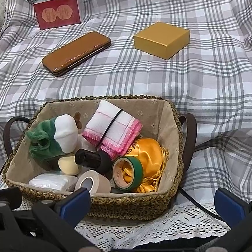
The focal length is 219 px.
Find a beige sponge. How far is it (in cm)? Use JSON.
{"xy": [69, 166], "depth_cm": 30.4}
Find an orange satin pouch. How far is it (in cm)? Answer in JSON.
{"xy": [148, 150], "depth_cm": 30.9}
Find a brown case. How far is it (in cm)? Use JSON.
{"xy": [76, 52], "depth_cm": 40.8}
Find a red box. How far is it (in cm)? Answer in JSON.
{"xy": [58, 12], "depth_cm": 50.1}
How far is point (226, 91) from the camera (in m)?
0.337
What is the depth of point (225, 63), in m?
0.380
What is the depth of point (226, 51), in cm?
39.6
